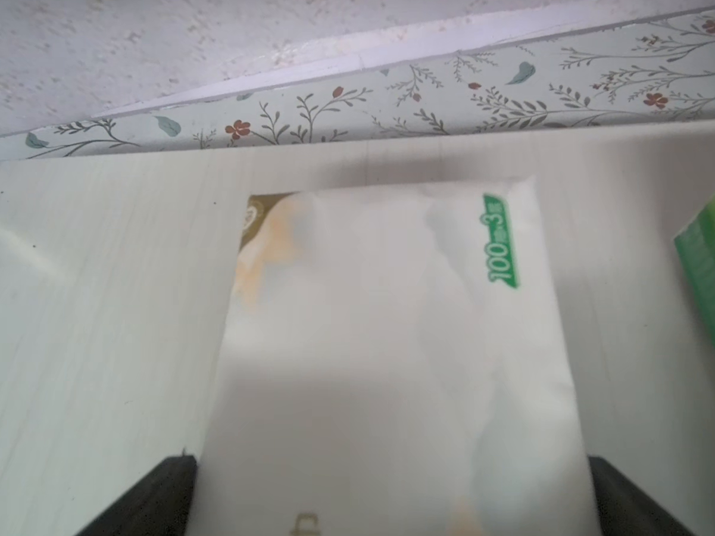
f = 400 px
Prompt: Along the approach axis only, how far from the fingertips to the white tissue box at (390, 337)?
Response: 0.6 in

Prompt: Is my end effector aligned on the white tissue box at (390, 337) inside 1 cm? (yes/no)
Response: no

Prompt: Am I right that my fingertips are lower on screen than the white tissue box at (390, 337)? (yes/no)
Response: yes

